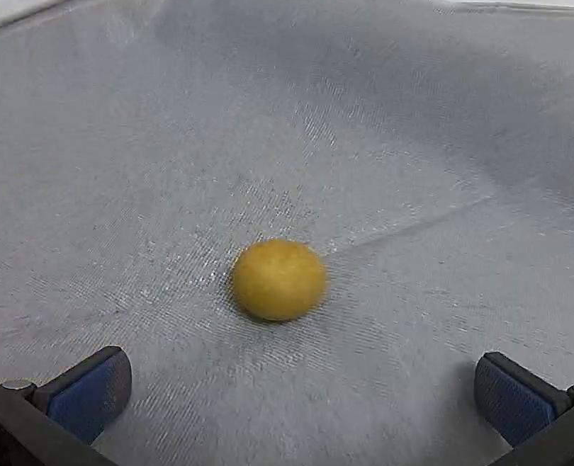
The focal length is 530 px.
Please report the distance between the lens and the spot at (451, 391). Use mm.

about 141mm

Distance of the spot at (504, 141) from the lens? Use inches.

about 7.9in

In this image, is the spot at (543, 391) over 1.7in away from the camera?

yes

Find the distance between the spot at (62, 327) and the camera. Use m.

about 0.156m

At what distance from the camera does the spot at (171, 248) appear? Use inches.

about 7.0in

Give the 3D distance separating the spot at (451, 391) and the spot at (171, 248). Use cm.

about 10.1cm

